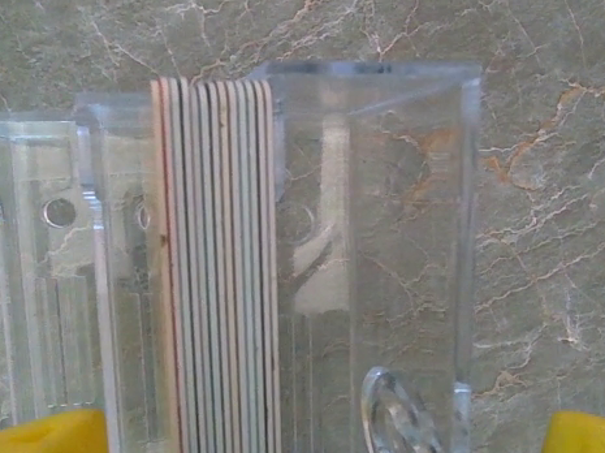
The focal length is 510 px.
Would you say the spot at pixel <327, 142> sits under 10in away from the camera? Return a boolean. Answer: true
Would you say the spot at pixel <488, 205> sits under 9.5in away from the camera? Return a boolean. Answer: true
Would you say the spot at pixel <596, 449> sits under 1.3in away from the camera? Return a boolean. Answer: false
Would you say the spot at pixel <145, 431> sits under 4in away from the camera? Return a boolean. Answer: false
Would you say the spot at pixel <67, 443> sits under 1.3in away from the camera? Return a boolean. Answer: false
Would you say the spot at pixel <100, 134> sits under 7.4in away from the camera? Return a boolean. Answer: true
